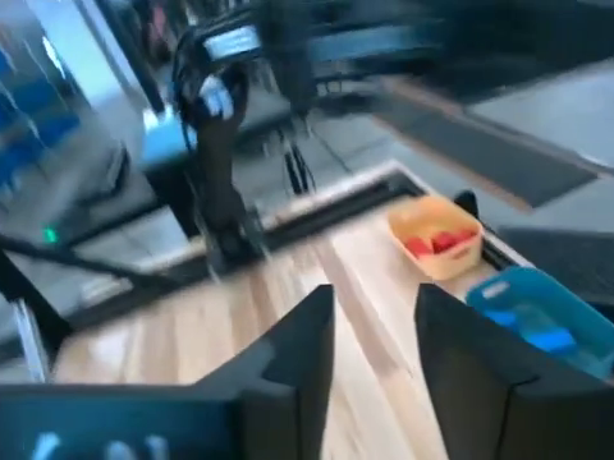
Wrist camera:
(1) Depth estimate for the red blocks at [436, 240], please. Report lengths in cm. Digits only.
Solution: 64.6
(2) what is distance of the surface at [351, 410] to the camera
Report lengths in cm. Digits only.
Solution: 48.6
(3) Determine the distance from the red blocks at [436, 240] to the surface at [353, 375]. Report lengths in cm. Digits only.
Solution: 25.3
(4) Give the depth of the surface at [398, 275] relative to the camera. Report lengths in cm. Digits only.
Solution: 65.7
(5) Under 730 centimetres from the camera, the surface at [41, 73]? Return a boolean.
Solution: true
(6) What distance separates the surface at [518, 237] from the camera (cm)? Digits only.
Solution: 103.6
(7) how far is it the surface at [322, 276] to the surface at [425, 110]
Report lengths in cm. Digits only.
Solution: 333.7
